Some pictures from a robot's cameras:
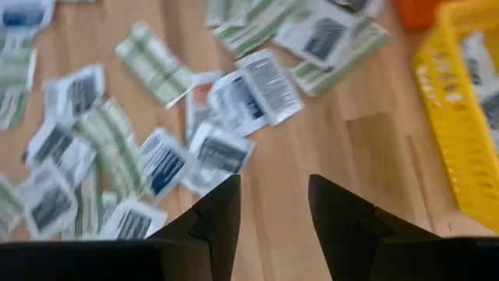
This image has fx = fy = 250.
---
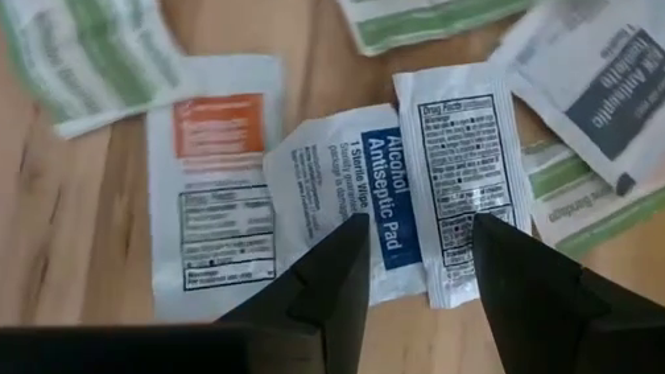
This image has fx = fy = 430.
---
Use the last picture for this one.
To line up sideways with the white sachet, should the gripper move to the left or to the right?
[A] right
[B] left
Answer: [A] right
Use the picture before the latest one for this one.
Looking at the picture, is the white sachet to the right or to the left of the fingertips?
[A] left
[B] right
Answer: [A] left
